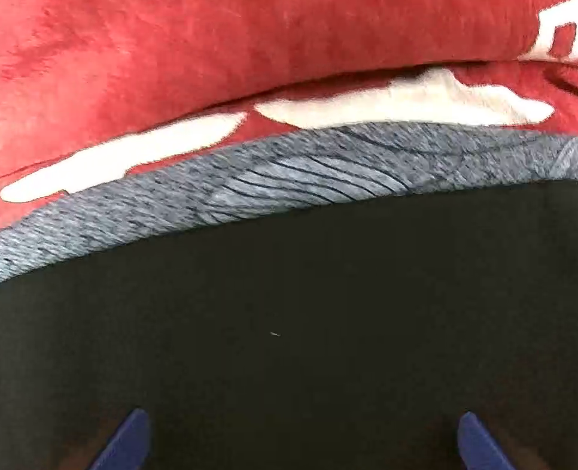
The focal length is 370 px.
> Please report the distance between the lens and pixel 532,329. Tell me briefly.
Approximately 12.1 cm.
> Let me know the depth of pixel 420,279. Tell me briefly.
The depth is 13.6 cm.
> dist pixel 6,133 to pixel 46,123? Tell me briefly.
That's roughly 3.9 cm.
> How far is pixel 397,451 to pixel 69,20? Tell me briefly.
That's roughly 24.2 cm.
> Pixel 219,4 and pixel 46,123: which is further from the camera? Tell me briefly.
Looks like pixel 46,123.
